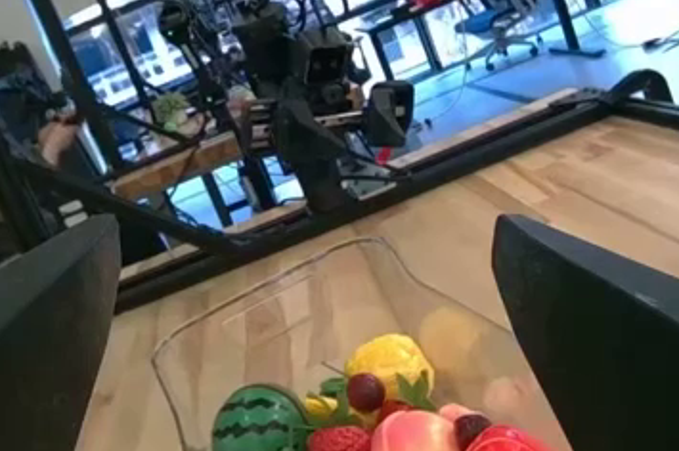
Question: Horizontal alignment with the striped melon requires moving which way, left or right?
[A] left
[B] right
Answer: A

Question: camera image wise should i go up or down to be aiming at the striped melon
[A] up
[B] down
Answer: B

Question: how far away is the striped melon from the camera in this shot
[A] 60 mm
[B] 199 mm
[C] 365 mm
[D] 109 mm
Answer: C

